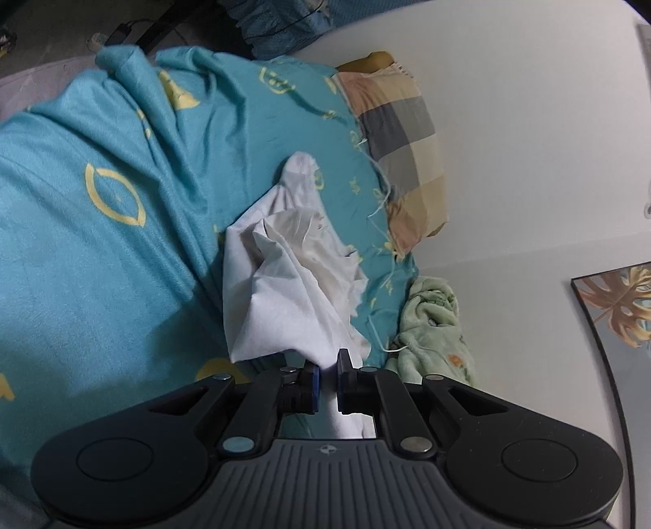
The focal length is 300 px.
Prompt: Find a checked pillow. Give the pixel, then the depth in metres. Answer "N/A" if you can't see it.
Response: (403, 138), 0.960 metres

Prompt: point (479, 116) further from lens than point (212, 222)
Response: Yes.

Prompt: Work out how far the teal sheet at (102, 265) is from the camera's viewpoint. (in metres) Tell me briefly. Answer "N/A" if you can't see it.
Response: That's 0.173 metres.

